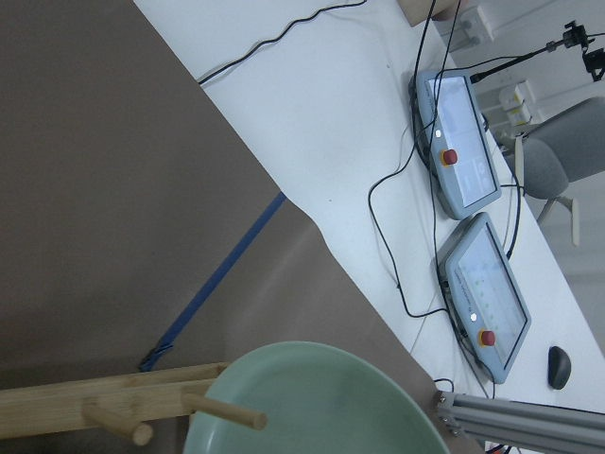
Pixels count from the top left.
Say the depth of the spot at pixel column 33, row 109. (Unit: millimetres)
327 millimetres.
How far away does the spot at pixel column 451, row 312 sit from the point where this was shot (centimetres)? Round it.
83 centimetres.
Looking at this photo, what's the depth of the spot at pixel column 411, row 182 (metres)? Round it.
0.81 metres.
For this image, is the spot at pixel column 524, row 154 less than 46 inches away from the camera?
No.
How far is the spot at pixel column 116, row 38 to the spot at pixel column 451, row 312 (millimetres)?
707 millimetres.
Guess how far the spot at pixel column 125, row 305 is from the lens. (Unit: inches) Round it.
14 inches.
